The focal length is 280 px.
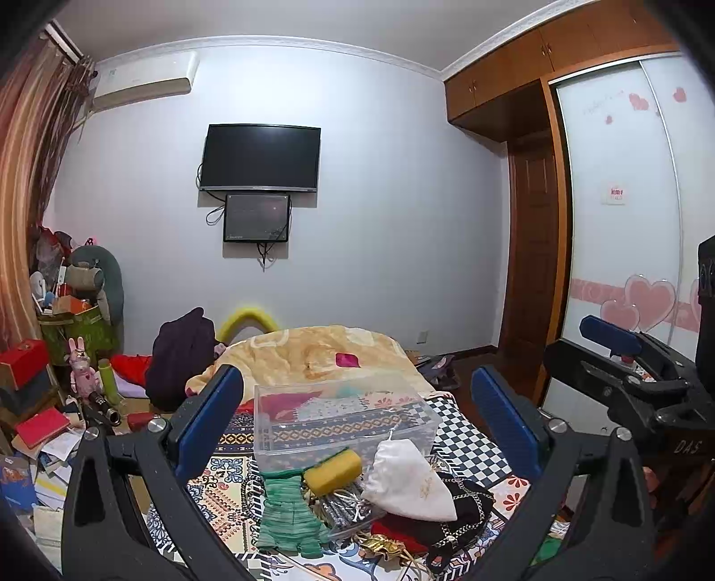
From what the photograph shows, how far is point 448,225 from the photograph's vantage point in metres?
2.038

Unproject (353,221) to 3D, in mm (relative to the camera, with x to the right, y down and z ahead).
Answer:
(-32, -444, 1777)

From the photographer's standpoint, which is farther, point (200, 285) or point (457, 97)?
point (457, 97)

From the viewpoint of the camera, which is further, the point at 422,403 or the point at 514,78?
the point at 514,78

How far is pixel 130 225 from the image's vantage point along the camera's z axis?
126.8 cm

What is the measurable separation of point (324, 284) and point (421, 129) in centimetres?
140.4

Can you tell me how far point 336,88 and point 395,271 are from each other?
55.61 inches

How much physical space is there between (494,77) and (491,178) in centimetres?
99.0

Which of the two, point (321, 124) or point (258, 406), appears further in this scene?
point (321, 124)

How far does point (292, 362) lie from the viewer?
2.982ft

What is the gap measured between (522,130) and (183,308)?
2916mm

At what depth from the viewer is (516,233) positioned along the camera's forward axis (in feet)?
6.966

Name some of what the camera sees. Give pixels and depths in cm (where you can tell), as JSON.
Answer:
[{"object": "black chain-trimmed bag", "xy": [464, 505]}, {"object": "yellow sponge", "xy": [333, 465], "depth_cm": 25.0}, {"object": "white drawstring pouch", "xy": [408, 481], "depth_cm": 24.4}, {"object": "green knitted glove", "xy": [288, 514], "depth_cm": 21.2}, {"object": "patterned bedspread", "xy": [473, 443], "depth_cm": 37.5}, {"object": "clear plastic bin", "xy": [344, 416]}]

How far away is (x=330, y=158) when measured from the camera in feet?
5.436

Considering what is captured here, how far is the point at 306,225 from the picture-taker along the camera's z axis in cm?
168.0

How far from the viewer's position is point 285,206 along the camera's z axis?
5.083 ft

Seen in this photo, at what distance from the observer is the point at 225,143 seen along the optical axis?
1.355 m

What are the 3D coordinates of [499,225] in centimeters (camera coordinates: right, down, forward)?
(129.6, -57.3, 224.0)
